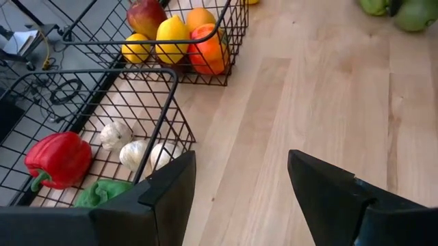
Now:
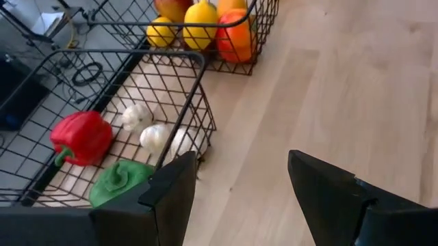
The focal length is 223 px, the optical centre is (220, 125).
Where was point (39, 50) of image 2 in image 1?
[12, 70]
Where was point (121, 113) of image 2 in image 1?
[99, 132]
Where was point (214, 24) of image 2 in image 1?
[185, 41]
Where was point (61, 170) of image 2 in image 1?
[38, 195]
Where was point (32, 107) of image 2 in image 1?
[7, 130]
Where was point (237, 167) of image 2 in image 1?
[218, 176]
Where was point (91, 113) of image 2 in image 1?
[68, 134]
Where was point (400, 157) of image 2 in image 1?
[368, 154]
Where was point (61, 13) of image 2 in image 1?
[35, 31]
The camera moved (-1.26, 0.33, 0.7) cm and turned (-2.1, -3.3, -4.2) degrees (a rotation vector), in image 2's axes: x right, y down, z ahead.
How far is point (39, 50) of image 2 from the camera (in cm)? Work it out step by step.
Match in image 1: (12, 70)
Lens distortion: small
Corrected for the turn = (12, 70) rotated by (2.1, 3.3, 4.2) degrees = (37, 50)
Disparity in x = 37 − 39 = -2 px, too small to triangulate
Estimated depth ≈ 240.7 cm
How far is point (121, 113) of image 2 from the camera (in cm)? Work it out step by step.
Match in image 1: (99, 132)
Lens distortion: small
Corrected for the turn = (99, 132) rotated by (2.1, 3.3, 4.2) degrees = (115, 116)
Disparity in x = 115 − 121 = -6 px, too small to triangulate
Estimated depth ≈ 40.7 cm
